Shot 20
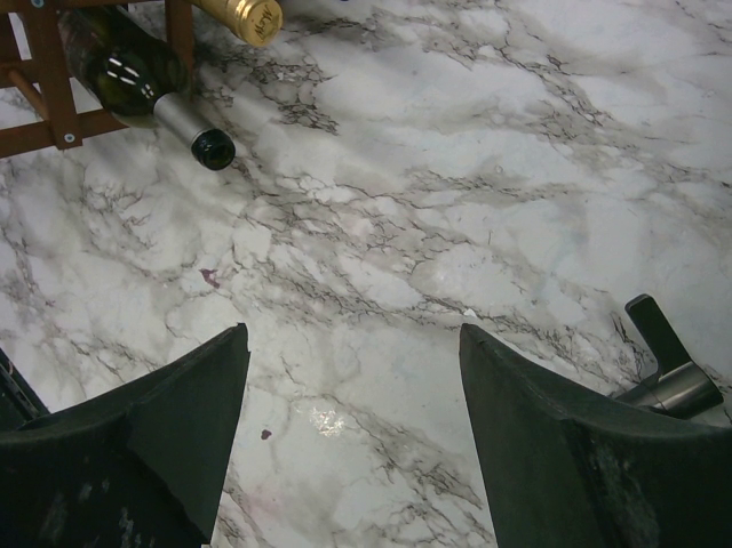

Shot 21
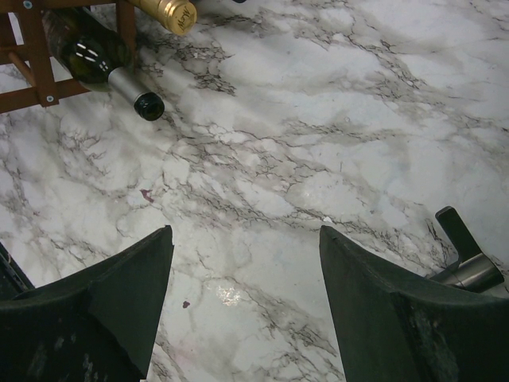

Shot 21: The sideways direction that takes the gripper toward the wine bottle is left.
